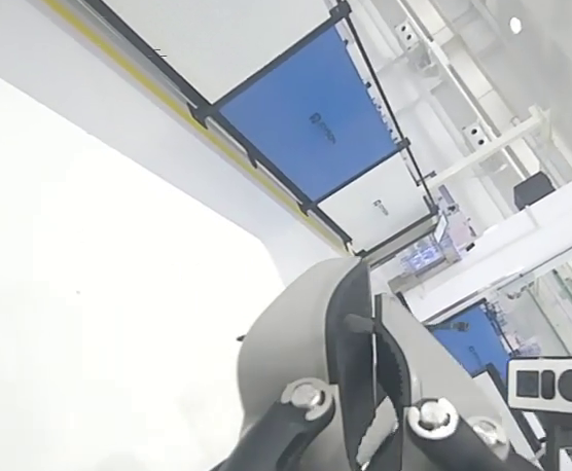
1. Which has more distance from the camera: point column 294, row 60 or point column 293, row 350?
point column 294, row 60
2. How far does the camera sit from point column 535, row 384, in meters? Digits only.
0.26
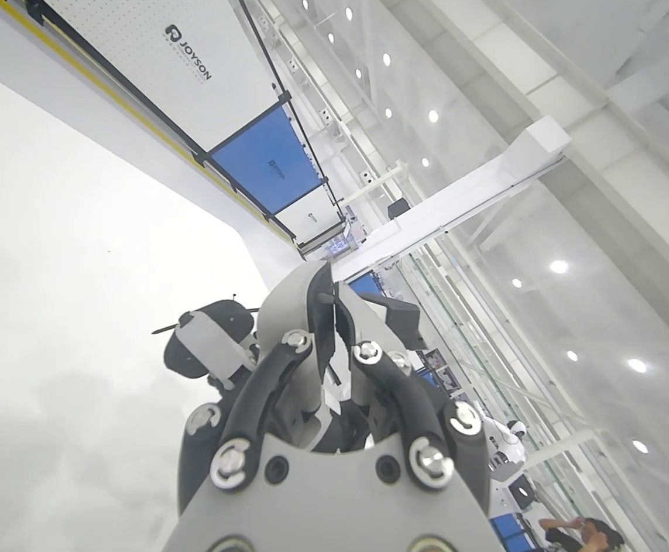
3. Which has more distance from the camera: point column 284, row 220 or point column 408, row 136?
point column 408, row 136
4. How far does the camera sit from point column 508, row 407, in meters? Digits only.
4.76
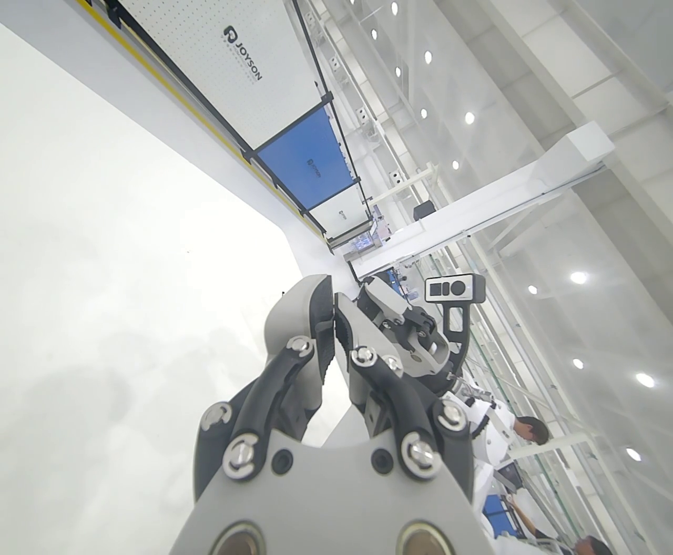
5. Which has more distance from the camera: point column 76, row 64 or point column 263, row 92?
point column 263, row 92
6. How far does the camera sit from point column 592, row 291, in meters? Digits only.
2.96
